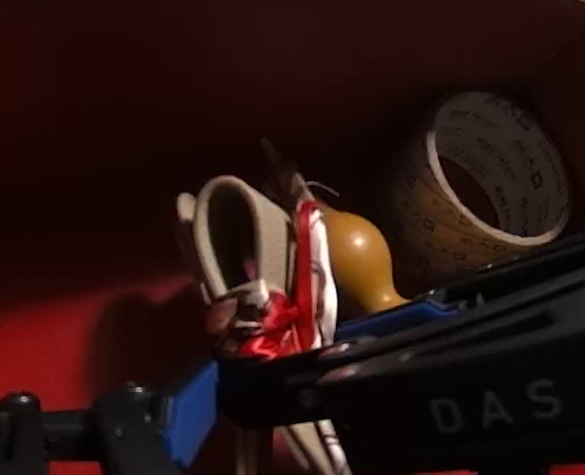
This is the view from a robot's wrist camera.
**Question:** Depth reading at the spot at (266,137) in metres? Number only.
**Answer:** 0.221

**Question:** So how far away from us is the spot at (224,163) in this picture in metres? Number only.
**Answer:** 0.230

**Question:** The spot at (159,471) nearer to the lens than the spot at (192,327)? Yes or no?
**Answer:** yes

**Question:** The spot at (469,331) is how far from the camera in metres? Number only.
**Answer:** 0.083

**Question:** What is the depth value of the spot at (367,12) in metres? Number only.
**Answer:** 0.164

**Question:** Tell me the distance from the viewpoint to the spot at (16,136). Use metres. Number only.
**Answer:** 0.162

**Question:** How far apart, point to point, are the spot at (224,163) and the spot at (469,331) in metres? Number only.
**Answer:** 0.166

